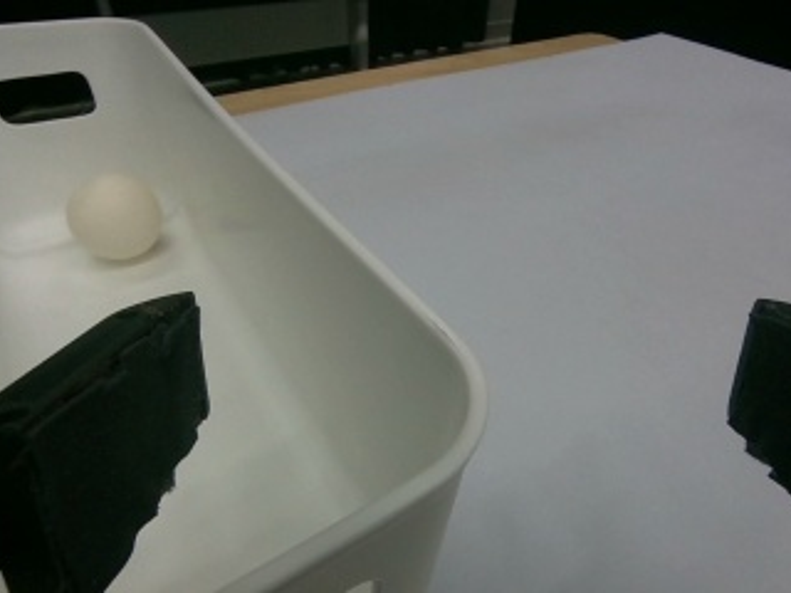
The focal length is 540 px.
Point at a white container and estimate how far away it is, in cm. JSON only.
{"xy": [307, 510], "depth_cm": 17.1}
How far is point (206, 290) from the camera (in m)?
0.247
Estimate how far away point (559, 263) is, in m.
0.283
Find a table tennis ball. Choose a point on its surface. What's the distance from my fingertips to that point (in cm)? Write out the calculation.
Where the fingertips would meet: at (463, 332), depth ≈ 11.4 cm
Table tennis ball: at (114, 206), depth ≈ 24.6 cm
Ahead = object depth - fingertip depth = 24.6 - 11.4 = 13.2 cm
Right of the fingertips ≈ -14.9 cm
Down from the fingertips ≈ -4.9 cm
Straight-line distance = √(ahead² + right² + down²) = √(13.2² + (-14.9)² + (-4.9)²) = 20.5 cm
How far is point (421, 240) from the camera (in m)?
0.293
